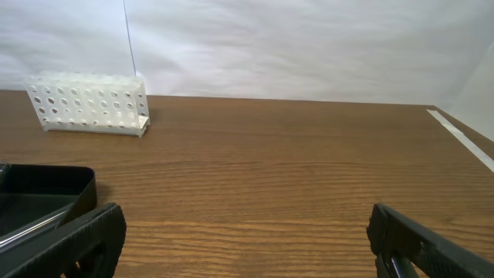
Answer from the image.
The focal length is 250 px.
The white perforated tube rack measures 10 centimeters across.
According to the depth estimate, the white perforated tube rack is 42 centimeters from the camera.
